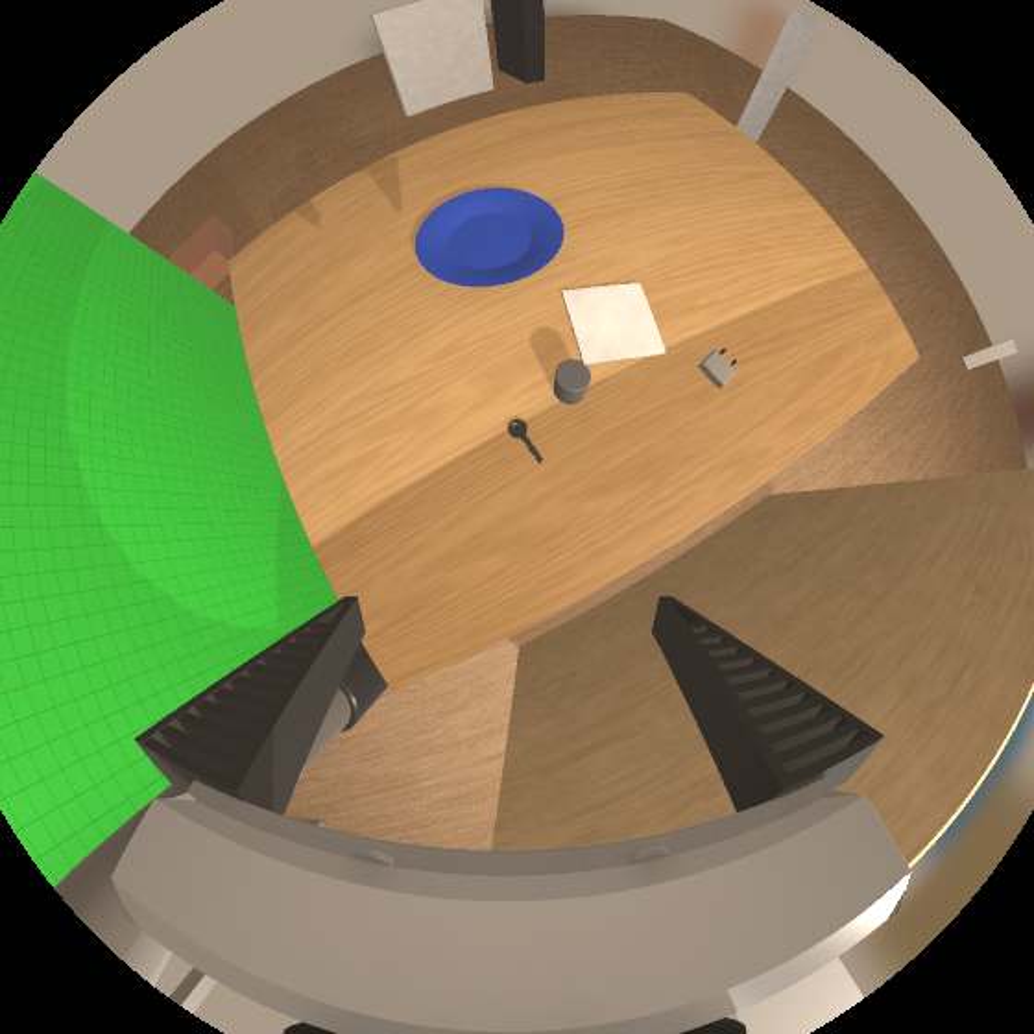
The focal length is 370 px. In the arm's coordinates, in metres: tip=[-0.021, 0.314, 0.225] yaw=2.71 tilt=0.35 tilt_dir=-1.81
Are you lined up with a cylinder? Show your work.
Cylinder: at (571, 381)
Going straight down, the gripper lands at: (527, 545)
Offset right in the picture ≈ 0.044 m
Offset up in the picture ≈ 0.160 m
Picture right, in the arm's axes = (cos(yaw), sin(yaw)) = (cos(2.71), sin(2.71)) = (-0.908, 0.418)
Picture up, in the arm's axes = (-sin(yaw), cos(yaw)) = (-0.418, -0.908)
Move = offset right × picture right + offset up × picture up = 0.044 × (-0.908, 0.418) + 0.160 × (-0.418, -0.908) = (-0.107, -0.127) m
Goal = tip + move = (-0.021, 0.314) + (-0.107, -0.127) = (-0.128, 0.187) m
Length of the move = √((-0.107)² + (-0.127)²) = 0.166 m
Lined up (within 0.02 m)? 0.166 ≥ 0.02, so no
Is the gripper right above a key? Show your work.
Key: at (523, 436)
Going straight down, the gripper lands at: (527, 545)
Offset right in the picture ≈ -0.004 m
Offset up in the picture ≈ 0.114 m
Picture right, in the arm's axes = (cos(yaw), sin(yaw)) = (cos(2.71), sin(2.71)) = (-0.908, 0.418)
Picture up, in the arm's axes = (-sin(yaw), cos(yaw)) = (-0.418, -0.908)
Move = offset right × picture right + offset up × picture up = -0.004 × (-0.908, 0.418) + 0.114 × (-0.418, -0.908) = (-0.044, -0.105) m
Goal = tip + move = (-0.021, 0.314) + (-0.044, -0.105) = (-0.065, 0.209) m
Length of the move = √((-0.044)² + (-0.105)²) = 0.114 m
Lined up (within 0.02 m)? 0.114 ≥ 0.02, so no
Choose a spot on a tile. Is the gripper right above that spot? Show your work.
Tile: at (612, 324)
Going straight down, the gripper lands at: (527, 545)
Offset right in the picture ≈ 0.099 m
Offset up in the picture ≈ 0.249 m
Picture right, in the arm's axes = (cos(yaw), sin(yaw)) = (cos(2.71), sin(2.71)) = (-0.908, 0.418)
Picture up, in the arm's axes = (-sin(yaw), cos(yaw)) = (-0.418, -0.908)
Move = offset right × picture right + offset up × picture up = 0.099 × (-0.908, 0.418) + 0.249 × (-0.418, -0.908) = (-0.194, -0.185) m
Goal = tip + move = (-0.021, 0.314) + (-0.194, -0.185) = (-0.215, 0.129) m
Length of the move = √((-0.194)² + (-0.185)²) = 0.268 m
Lined up (within 0.02 m)? 0.268 ≥ 0.02, so no
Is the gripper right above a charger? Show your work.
Charger: at (717, 368)
Going straight down, the gripper lands at: (527, 545)
Offset right in the picture ≈ 0.220 m
Offset up in the picture ≈ 0.199 m
Picture right, in the arm's axes = (cos(yaw), sin(yaw)) = (cos(2.71), sin(2.71)) = (-0.908, 0.418)
Picture up, in the arm's axes = (-sin(yaw), cos(yaw)) = (-0.418, -0.908)
Move = offset right × picture right + offset up × picture up = 0.220 × (-0.908, 0.418) + 0.199 × (-0.418, -0.908) = (-0.283, -0.089) m
Goal = tip + move = (-0.021, 0.314) + (-0.283, -0.089) = (-0.304, 0.225) m
Length of the move = √((-0.283)² + (-0.089)²) = 0.297 m
Lined up (within 0.02 m)? 0.297 ≥ 0.02, so no
